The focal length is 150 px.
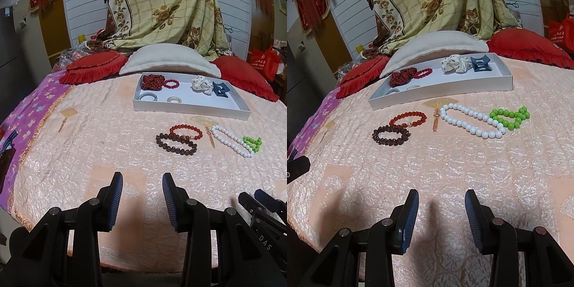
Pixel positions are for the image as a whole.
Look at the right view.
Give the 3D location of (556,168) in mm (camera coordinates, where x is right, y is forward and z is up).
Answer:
(147, 124, -26)

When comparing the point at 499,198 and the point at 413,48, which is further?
the point at 413,48

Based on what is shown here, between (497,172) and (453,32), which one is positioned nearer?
(497,172)

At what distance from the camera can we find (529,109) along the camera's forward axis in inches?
7.96

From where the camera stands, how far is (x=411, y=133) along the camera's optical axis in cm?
24.2

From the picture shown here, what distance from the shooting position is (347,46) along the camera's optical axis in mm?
1042

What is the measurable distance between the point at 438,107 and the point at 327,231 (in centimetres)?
28.6

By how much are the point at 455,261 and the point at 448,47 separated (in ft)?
1.801

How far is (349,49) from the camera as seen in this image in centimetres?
106.9

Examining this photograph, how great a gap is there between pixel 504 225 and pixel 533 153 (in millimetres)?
125

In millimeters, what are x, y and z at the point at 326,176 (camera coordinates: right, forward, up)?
(-213, 241, -60)

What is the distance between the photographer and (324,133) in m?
0.400

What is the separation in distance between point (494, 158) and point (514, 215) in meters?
0.073

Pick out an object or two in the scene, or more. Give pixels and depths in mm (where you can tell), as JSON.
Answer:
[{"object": "white bead strand", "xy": [471, 120]}, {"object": "brown bracelet", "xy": [391, 136]}, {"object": "spotted scrunchie", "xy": [457, 63], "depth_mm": 335}, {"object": "white tray", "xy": [438, 91], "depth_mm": 292}, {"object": "orange-red bracelet", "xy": [409, 119]}, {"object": "green bead strand", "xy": [509, 118]}]

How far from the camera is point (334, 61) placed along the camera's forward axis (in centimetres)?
114.6

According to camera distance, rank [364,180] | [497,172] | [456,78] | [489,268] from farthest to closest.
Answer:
[456,78] > [364,180] > [497,172] > [489,268]

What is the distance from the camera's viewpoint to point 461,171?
16.5cm

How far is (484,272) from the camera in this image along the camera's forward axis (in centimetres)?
8.4
